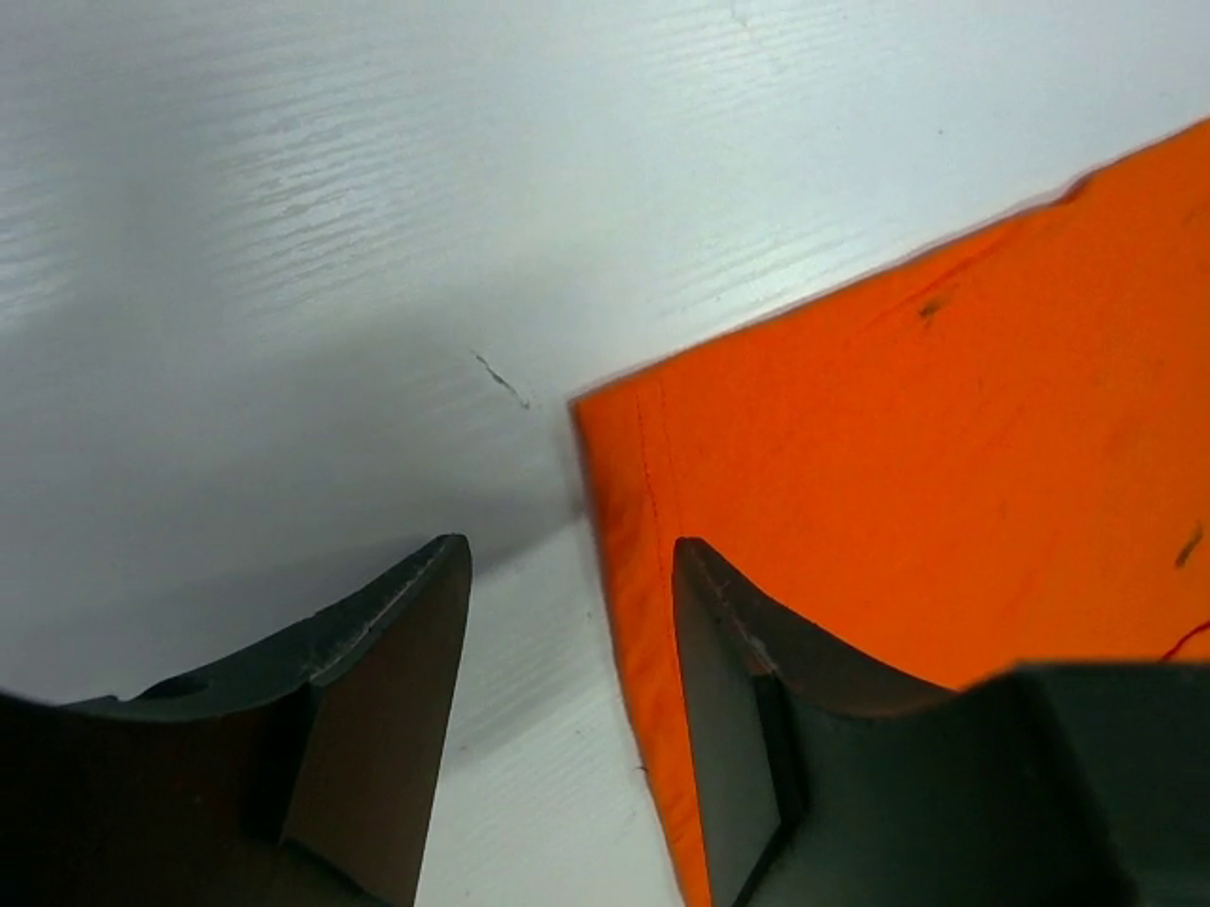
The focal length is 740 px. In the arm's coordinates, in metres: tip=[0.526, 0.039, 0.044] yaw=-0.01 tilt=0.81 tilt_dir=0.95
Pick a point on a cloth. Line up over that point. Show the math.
Cloth: pixel (951, 458)
Spot straight below the gripper: (542, 531)
Error right in the image ≈ 0.136 m
Error up in the image ≈ 0.001 m
Image right, in the arm's axes = (cos(yaw), sin(yaw)) = (cos(-0.01), sin(-0.01)) = (1.000, -0.010)
Image up, in the arm's axes = (-sin(yaw), cos(yaw)) = (0.010, 1.000)
Move = error right × image right + error up × image up = 0.136 × (1.000, -0.010) + 0.001 × (0.010, 1.000) = (0.136, 0.000) m
New position = tip + move = (0.526, 0.039) + (0.136, 0.000) = (0.662, 0.039) m
Distance to move = √(0.136² + 0.000²) = 0.136 m
Lined up before moving (within 0.02 m)? 0.136 ≥ 0.02, so no
